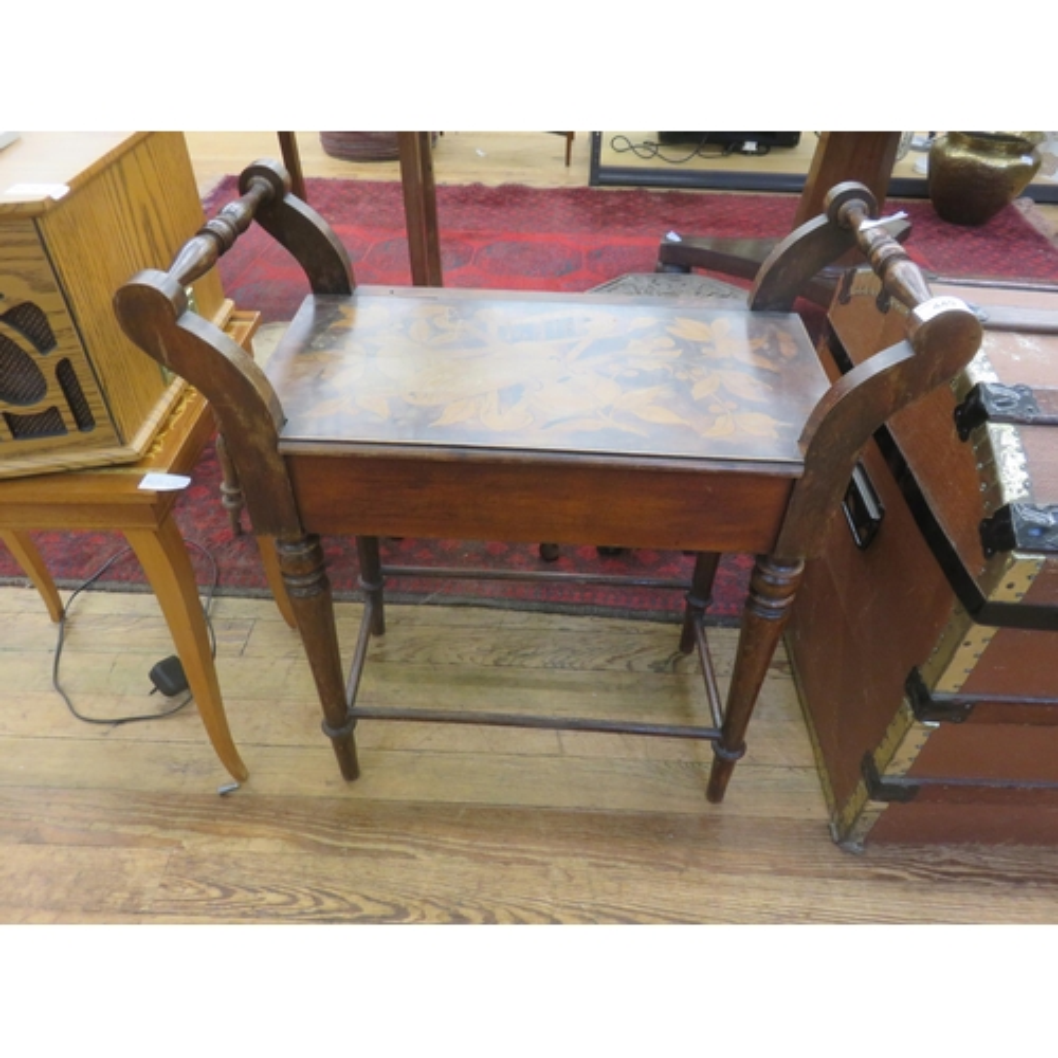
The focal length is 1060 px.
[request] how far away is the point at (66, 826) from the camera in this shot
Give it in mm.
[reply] 1241
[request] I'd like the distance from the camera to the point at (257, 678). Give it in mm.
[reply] 1408
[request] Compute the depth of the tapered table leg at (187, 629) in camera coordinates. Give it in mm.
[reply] 1124
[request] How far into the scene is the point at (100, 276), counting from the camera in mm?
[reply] 984
